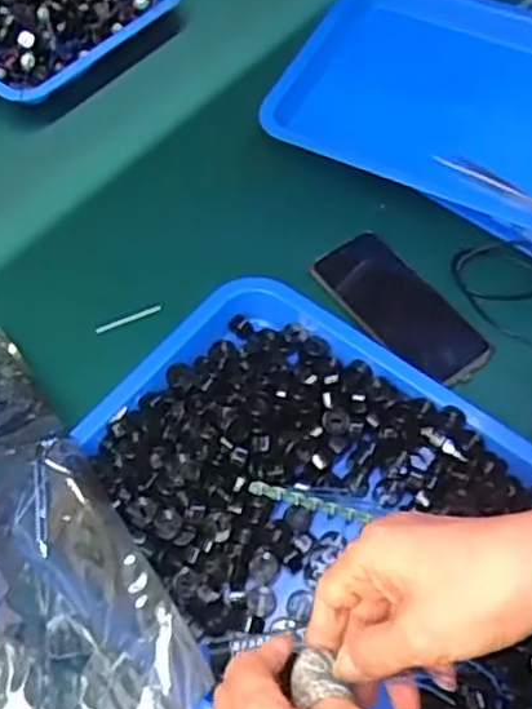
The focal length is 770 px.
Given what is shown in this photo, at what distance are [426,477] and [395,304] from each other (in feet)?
0.562

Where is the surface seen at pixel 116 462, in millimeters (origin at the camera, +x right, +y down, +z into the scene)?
(-113, 82, 580)

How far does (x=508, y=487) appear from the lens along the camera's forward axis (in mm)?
587

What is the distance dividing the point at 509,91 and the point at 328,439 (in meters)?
0.417

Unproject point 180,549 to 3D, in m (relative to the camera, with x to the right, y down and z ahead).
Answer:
(-0.061, 0.138, 0.551)

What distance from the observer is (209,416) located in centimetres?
59.0

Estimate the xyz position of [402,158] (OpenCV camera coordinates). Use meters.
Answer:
(0.138, -0.199, 0.772)

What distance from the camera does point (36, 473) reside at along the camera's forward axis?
1.819 feet

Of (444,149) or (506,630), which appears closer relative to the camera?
(506,630)

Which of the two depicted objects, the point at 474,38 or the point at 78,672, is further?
the point at 474,38

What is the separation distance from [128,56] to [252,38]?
182 mm

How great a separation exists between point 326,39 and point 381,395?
366 millimetres

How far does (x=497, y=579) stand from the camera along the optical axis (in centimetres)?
32.9

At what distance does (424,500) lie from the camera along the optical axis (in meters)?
0.582

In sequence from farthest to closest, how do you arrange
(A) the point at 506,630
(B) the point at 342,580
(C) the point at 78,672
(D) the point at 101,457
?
(D) the point at 101,457 > (C) the point at 78,672 > (B) the point at 342,580 > (A) the point at 506,630

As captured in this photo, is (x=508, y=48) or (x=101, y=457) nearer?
(x=101, y=457)

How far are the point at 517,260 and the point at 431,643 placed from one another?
0.456 meters

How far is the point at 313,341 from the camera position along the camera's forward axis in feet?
2.124

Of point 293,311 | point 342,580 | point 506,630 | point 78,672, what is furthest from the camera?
point 293,311

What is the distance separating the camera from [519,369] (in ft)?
2.137

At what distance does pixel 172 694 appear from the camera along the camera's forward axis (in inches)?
18.42

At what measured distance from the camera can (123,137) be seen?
938 millimetres

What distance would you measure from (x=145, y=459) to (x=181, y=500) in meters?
0.044
